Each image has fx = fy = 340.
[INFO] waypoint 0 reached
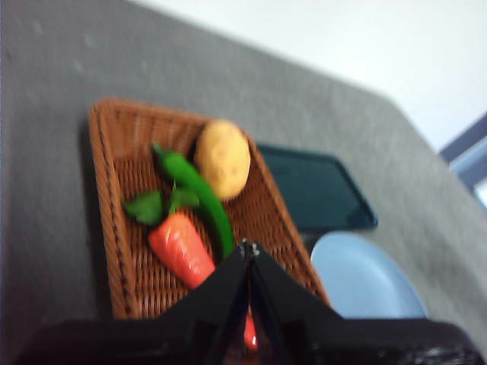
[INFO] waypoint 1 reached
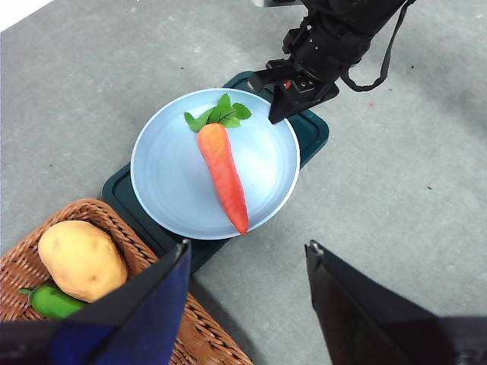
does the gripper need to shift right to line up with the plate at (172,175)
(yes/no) no
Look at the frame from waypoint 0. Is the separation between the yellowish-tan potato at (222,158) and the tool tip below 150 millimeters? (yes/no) no
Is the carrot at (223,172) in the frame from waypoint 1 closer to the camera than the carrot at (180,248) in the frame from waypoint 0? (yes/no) no
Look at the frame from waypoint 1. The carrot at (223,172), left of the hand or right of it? left
